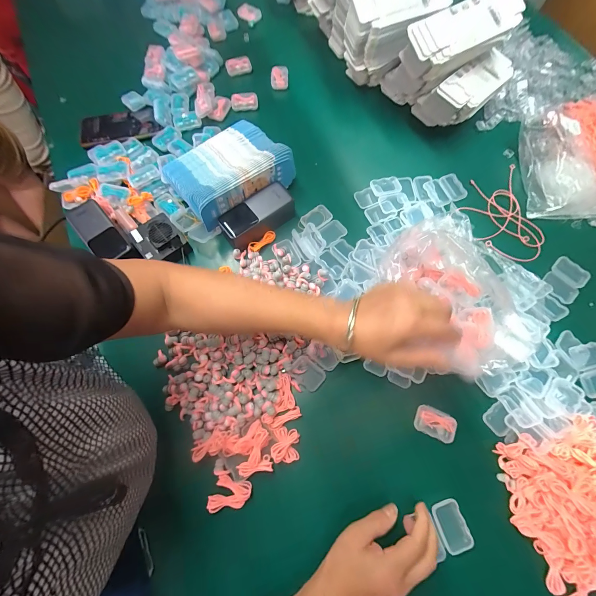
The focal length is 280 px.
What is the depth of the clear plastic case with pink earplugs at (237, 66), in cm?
64.5
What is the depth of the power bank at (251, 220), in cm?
49.1
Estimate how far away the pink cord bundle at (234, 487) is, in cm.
37.6
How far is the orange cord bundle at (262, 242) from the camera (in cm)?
50.1
